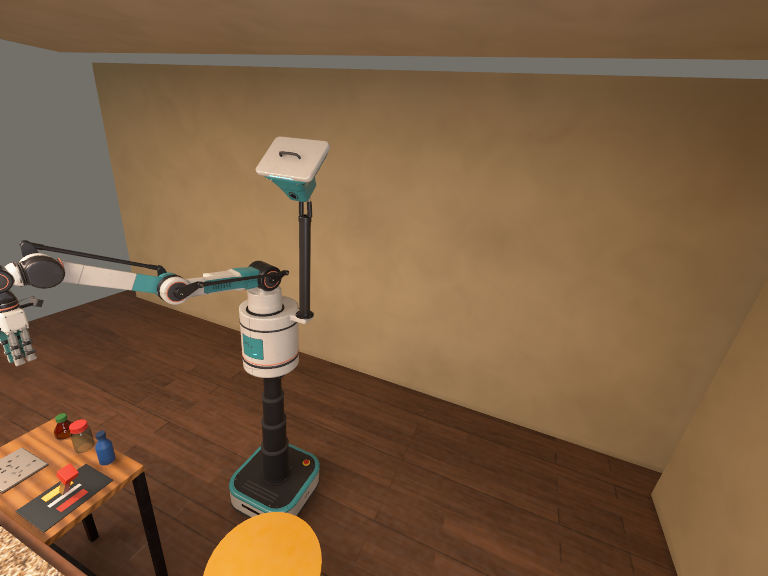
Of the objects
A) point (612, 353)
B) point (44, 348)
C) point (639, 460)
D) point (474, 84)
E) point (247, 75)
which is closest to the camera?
point (474, 84)

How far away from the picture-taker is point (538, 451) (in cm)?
287.4

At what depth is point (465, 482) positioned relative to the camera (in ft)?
8.347

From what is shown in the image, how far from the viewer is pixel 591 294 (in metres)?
2.565

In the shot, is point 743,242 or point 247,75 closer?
point 743,242

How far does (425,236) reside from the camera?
2.908 m

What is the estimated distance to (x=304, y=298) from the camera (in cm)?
169.7

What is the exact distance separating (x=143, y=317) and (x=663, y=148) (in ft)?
17.058

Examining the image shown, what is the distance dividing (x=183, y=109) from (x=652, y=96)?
3.841 metres

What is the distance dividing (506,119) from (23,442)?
3155 millimetres

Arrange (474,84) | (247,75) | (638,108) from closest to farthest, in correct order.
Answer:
(638,108), (474,84), (247,75)

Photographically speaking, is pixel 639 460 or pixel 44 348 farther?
pixel 44 348

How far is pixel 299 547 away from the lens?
1385 millimetres

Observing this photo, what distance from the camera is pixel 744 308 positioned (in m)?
2.247

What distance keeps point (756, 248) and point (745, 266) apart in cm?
11.7

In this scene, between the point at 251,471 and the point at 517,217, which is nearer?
the point at 251,471

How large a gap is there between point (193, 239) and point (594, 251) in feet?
12.852

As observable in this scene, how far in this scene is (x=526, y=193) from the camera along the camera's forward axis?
251.8 cm

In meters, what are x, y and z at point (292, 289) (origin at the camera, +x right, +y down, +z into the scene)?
(-0.943, 0.015, 3.640)

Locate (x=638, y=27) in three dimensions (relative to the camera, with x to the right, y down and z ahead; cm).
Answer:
(104.3, -106.7, 144.7)

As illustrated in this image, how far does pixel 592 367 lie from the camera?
2.728 meters

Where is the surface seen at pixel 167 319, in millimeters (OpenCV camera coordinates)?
(-2613, 380, 4263)

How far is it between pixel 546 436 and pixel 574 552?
97.1 cm
